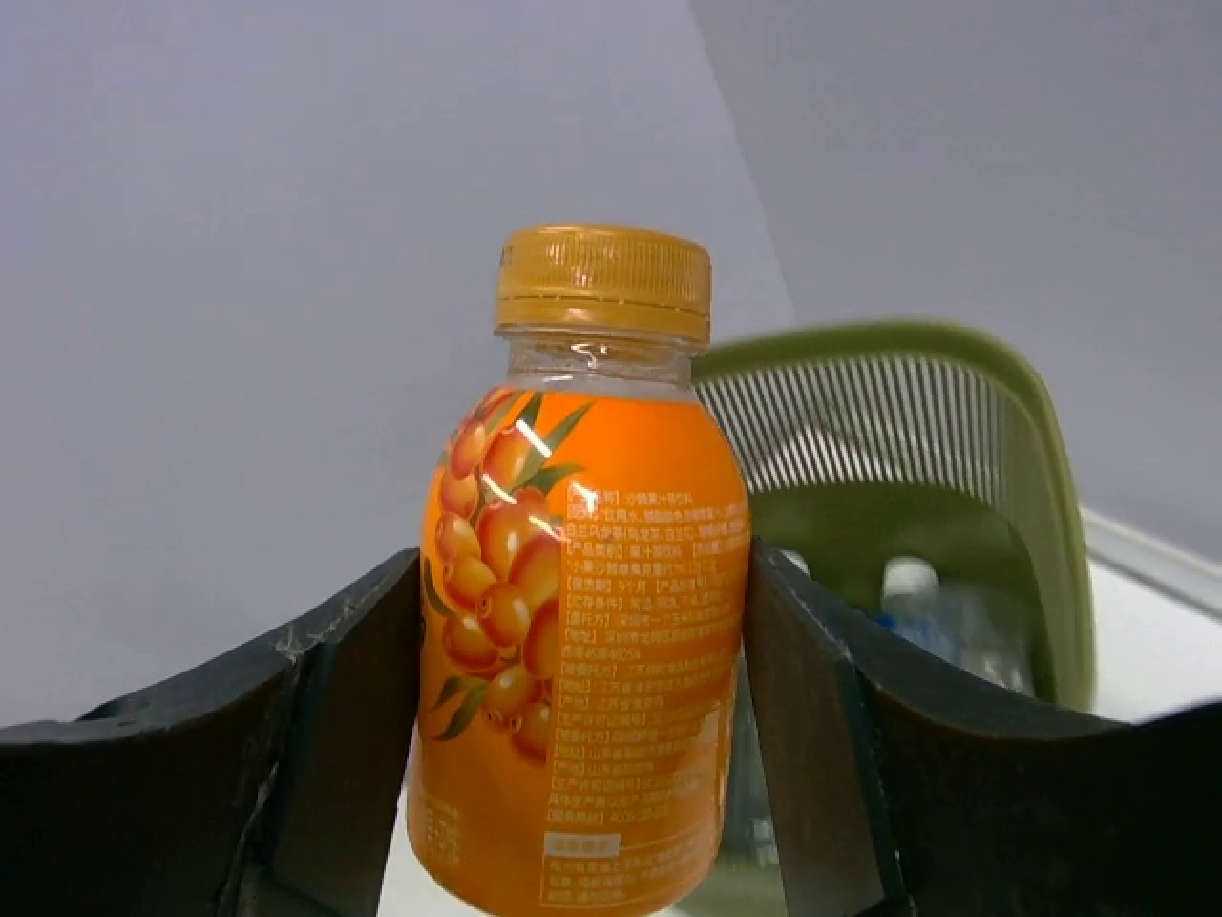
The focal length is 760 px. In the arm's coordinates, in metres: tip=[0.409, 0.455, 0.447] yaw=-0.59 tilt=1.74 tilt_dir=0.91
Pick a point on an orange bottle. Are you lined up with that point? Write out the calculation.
Orange bottle: pixel (583, 545)
Going straight down, the gripper lands at: (588, 561)
Gap right in the image ≈ 0.011 m
Gap up in the image ≈ -0.023 m, ignoring height (the point only appears above the landing spot because of the viewpoint)
Image right, in the arm's axes = (cos(yaw), sin(yaw)) = (cos(-0.59), sin(-0.59)) = (0.831, -0.556)
Image up, in the arm's axes = (-sin(yaw), cos(yaw)) = (0.556, 0.831)
Move = gap right · image right + gap up · image up = 0.011 · (0.831, -0.556) + (-0.023) · (0.556, 0.831) = (-0.004, -0.025) m
Target = tip + move = (0.409, 0.455) + (-0.004, -0.025) = (0.405, 0.430) m
Length of the move = √((-0.004)² + (-0.025)²) = 0.025 m
Lined up (within 0.02 m)? 0.025 ≥ 0.02, so no
